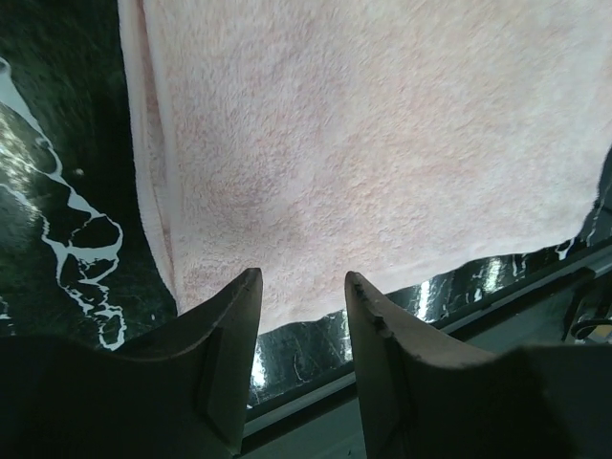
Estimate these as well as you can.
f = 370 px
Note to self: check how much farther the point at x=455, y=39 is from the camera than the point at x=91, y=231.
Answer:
Something like 2.2 cm.
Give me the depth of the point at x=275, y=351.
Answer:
Maybe 21.6 cm.
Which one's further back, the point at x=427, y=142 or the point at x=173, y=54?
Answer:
That's the point at x=427, y=142.
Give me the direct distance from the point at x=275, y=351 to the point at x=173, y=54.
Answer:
My estimate is 16.1 cm.
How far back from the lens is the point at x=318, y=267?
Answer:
The point at x=318, y=267 sits about 19.1 cm away.
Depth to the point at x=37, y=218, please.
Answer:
It's about 13.2 cm away.
